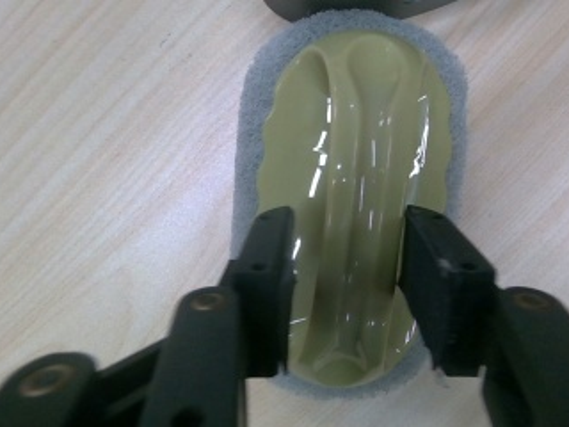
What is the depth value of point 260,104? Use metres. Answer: 0.12
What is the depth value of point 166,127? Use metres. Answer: 0.15
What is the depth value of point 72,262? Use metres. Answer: 0.16
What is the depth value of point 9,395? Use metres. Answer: 0.05
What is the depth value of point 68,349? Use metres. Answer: 0.17
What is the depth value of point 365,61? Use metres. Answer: 0.10
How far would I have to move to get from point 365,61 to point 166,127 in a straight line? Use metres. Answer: 0.09
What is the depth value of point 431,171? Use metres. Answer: 0.11
